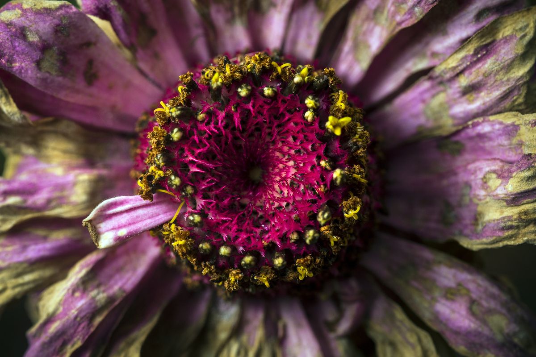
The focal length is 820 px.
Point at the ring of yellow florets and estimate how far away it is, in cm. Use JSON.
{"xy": [257, 171], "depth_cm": 8.7}
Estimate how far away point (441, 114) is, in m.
0.091
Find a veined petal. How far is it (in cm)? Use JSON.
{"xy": [127, 217], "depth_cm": 8.3}
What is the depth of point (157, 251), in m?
0.093
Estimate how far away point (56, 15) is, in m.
0.086
